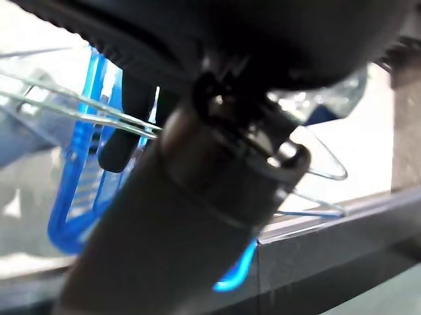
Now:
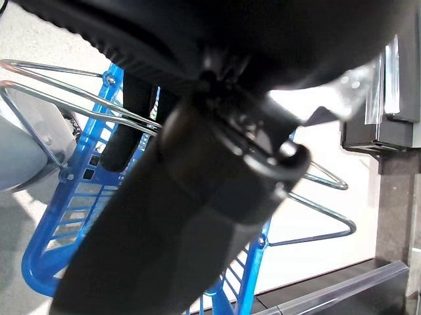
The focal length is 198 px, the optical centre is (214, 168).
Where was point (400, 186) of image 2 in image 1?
out of view
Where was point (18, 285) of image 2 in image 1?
out of view
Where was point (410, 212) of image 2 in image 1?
out of view
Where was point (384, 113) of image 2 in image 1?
out of view
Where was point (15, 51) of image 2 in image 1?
out of view
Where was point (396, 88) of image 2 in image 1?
out of view
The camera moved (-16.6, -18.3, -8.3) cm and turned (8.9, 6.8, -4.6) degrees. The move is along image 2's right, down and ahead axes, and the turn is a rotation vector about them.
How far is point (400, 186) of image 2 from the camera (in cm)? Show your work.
In image 1: out of view, so can't triangulate
Depth ≈ 91.7 cm
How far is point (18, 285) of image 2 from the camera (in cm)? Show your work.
In image 1: out of view, so can't triangulate
Depth ≈ 38.2 cm
